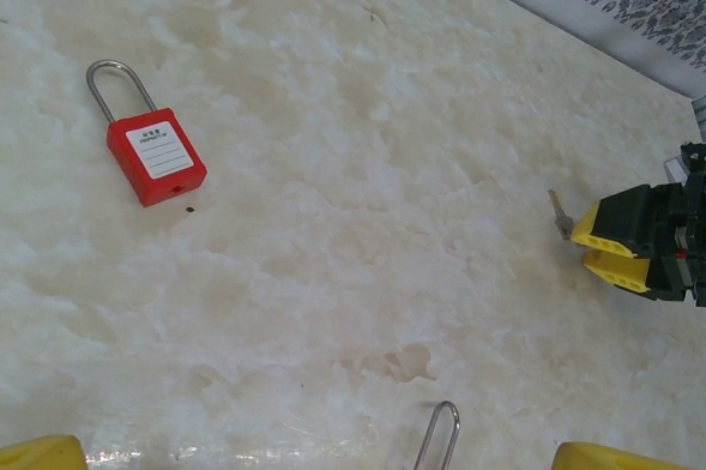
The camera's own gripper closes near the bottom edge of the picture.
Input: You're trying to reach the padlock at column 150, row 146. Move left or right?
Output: left
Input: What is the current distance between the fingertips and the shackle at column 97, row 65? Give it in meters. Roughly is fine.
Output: 0.28
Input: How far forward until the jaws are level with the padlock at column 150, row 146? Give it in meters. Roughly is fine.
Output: 0.20
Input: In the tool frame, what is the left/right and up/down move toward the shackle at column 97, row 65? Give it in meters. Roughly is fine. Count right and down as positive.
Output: -0.13, -0.07
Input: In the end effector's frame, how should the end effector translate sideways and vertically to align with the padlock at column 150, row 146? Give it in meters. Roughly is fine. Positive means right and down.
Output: -0.09, -0.03
